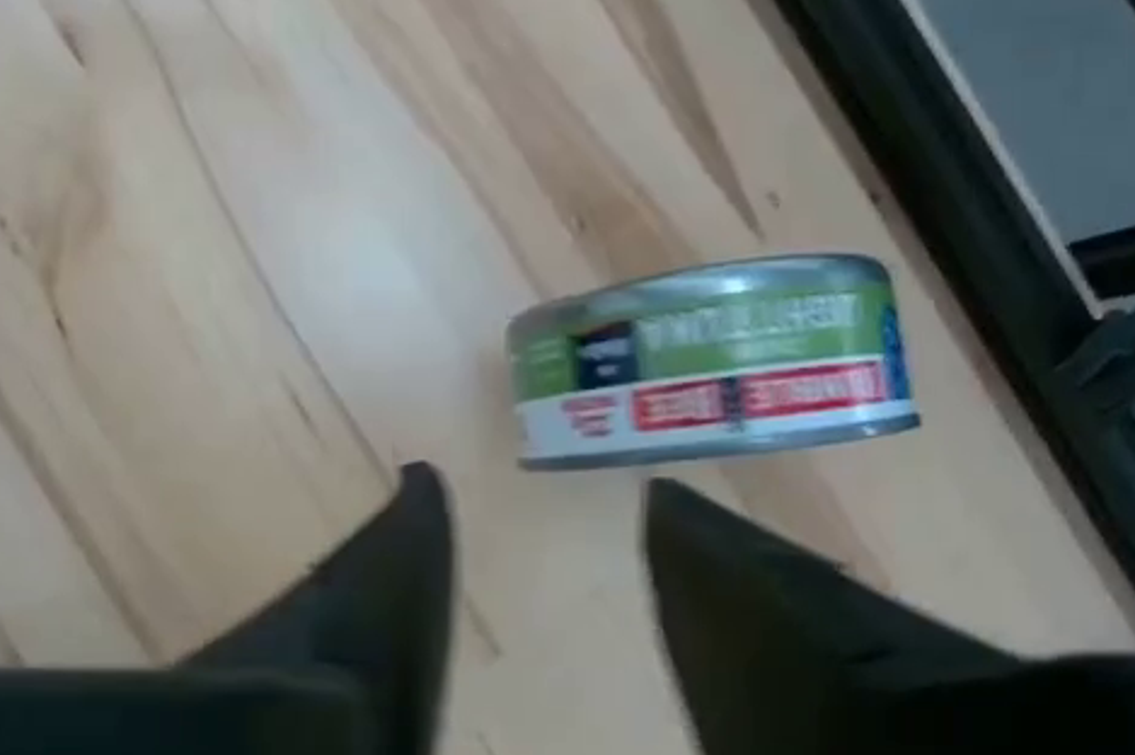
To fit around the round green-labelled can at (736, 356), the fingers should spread 31 mm.
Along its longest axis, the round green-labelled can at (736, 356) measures 69 mm.
